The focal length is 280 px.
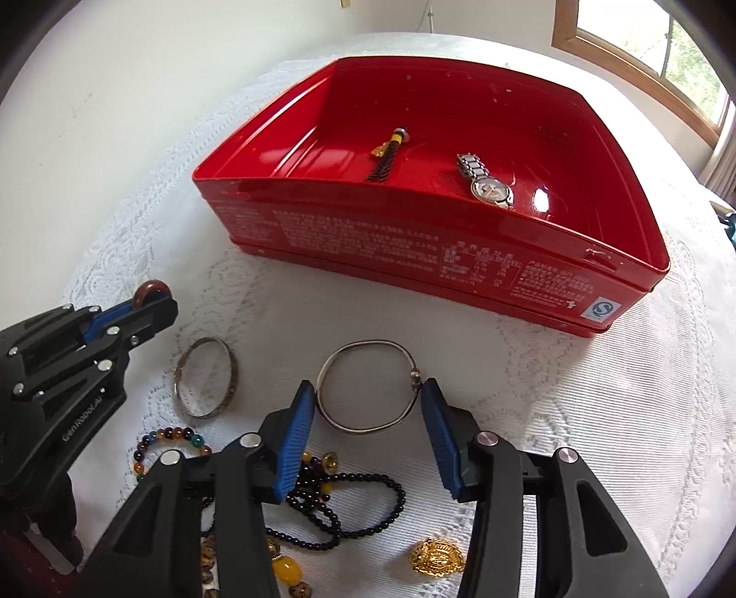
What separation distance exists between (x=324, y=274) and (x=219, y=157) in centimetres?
10.3

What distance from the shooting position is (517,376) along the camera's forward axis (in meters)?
0.121

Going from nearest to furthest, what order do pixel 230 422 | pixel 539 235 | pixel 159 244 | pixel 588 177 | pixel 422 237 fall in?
pixel 539 235
pixel 422 237
pixel 230 422
pixel 588 177
pixel 159 244

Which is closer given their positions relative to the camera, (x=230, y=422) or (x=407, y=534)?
(x=407, y=534)

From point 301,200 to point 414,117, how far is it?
209 millimetres

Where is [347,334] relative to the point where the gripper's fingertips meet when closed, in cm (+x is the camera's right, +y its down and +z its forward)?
(-1.1, -2.6, 1.4)

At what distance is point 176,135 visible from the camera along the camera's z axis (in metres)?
0.360

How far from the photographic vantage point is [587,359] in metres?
0.117

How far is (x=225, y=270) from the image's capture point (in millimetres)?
176

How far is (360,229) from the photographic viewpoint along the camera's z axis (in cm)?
11.9

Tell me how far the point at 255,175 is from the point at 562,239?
19.3 centimetres

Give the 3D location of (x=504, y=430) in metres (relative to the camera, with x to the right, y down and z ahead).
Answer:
(0.063, 0.054, 0.111)

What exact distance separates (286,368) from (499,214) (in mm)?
119

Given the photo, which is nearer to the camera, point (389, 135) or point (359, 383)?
point (359, 383)

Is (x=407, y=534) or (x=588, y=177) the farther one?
(x=588, y=177)

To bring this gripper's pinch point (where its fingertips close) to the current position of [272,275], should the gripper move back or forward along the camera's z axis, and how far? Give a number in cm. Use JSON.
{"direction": "forward", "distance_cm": 3.8}

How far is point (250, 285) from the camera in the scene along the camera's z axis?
0.167 metres

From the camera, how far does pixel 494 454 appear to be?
0.067 m

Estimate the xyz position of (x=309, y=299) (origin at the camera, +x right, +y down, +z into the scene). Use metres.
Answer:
(-0.032, -0.008, 0.156)

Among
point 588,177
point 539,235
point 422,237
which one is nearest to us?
point 539,235

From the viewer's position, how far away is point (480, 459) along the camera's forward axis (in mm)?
70

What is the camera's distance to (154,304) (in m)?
0.122

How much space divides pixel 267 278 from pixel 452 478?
14.8cm

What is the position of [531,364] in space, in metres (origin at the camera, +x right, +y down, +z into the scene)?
(0.082, 0.025, 0.122)

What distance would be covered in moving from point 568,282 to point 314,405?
123mm

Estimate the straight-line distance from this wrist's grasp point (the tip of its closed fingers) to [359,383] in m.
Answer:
0.006

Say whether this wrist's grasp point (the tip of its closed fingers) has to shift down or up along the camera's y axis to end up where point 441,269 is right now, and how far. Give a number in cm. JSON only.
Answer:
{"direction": "up", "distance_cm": 5.6}
